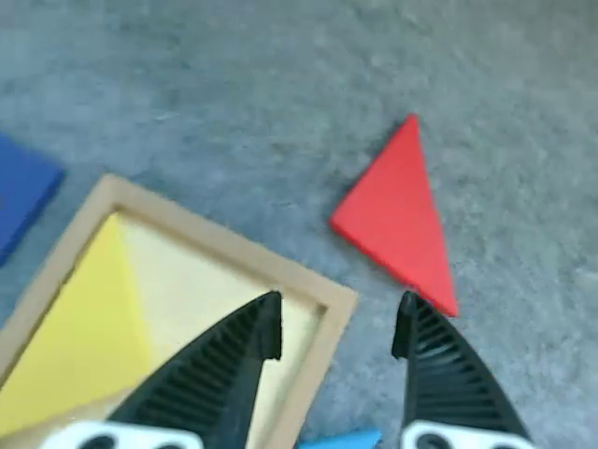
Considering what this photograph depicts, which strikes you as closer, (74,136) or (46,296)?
(46,296)

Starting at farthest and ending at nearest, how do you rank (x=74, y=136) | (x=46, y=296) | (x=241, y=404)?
(x=74, y=136) > (x=46, y=296) > (x=241, y=404)

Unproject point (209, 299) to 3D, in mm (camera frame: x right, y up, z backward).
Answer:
(-42, -31, -176)

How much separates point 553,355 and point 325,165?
12.9cm

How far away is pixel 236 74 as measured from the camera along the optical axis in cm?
20.6

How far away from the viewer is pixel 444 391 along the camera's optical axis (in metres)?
0.086

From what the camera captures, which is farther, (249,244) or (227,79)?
(227,79)

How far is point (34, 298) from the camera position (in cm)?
16.5

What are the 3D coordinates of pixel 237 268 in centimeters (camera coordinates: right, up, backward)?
(-3.0, -1.8, -17.6)

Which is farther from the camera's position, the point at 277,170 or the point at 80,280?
the point at 277,170

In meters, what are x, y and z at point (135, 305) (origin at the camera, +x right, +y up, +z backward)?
(-0.070, -0.033, -0.171)

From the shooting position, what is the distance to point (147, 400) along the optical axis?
8.1 cm

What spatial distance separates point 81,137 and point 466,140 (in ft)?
0.591

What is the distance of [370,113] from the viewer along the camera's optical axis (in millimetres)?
205

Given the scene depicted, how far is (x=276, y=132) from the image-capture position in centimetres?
19.9

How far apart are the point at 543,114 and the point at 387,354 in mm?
141

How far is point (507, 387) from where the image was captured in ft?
0.576

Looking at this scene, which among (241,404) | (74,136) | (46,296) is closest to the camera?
(241,404)

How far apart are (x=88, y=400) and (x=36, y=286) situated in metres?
0.049

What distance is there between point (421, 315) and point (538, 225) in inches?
4.53

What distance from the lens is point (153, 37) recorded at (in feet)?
0.681

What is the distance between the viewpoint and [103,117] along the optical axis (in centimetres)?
19.6

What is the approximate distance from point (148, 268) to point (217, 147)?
0.063 metres
